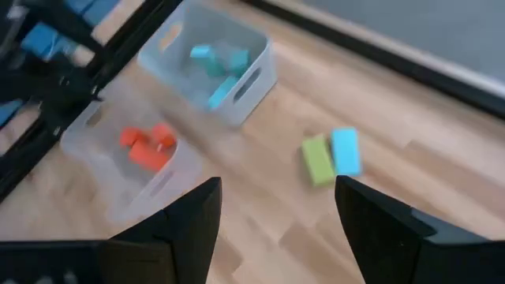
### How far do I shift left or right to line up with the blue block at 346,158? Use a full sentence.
Laterally, the blue block at 346,158 lies away from the gripper tips by 3.9 inches to the right.

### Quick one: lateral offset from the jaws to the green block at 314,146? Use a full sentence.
The left-right offset of the green block at 314,146 with respect to the end effector is 2.5 inches to the right.

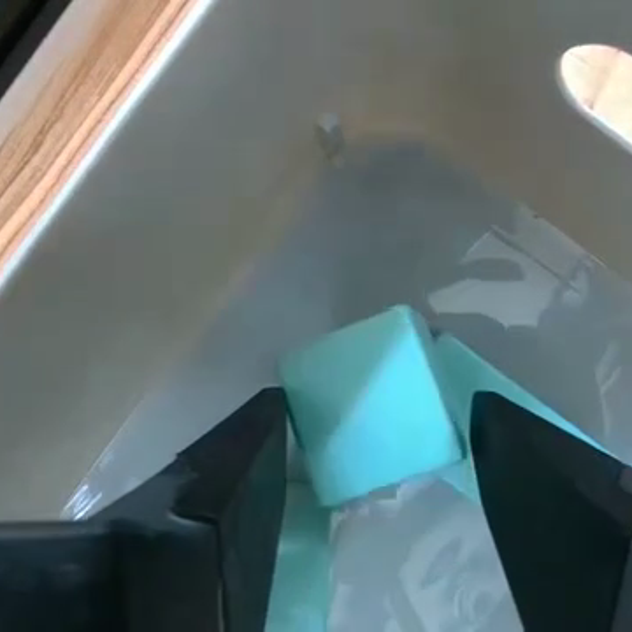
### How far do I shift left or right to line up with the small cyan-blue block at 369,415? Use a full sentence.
Laterally, the small cyan-blue block at 369,415 lies away from the gripper tips by 0.2 inches to the left.

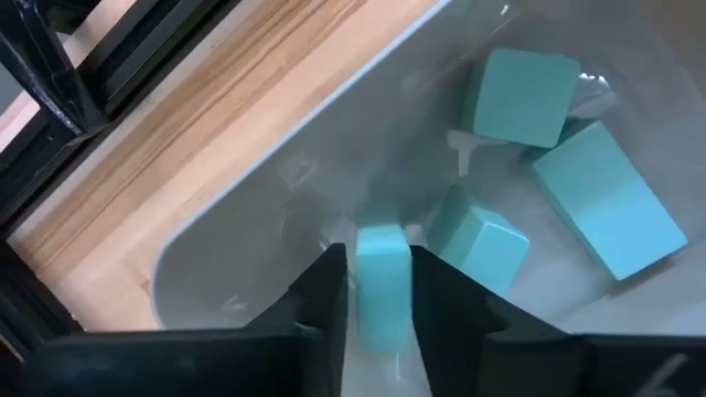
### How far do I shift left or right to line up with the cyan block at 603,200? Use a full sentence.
Laterally, the cyan block at 603,200 lies away from the gripper tips by 3.4 inches to the right.

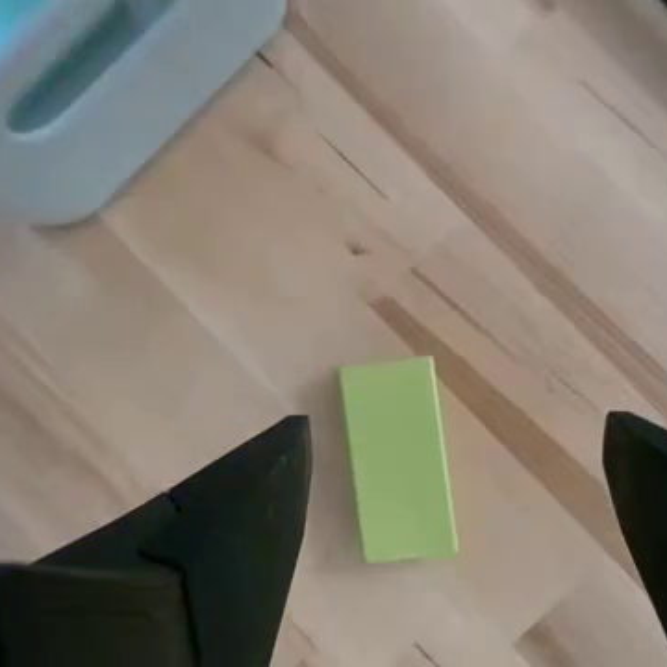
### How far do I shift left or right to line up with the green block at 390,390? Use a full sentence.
Laterally, the green block lies away from the gripper tips by 0.6 inches to the left.

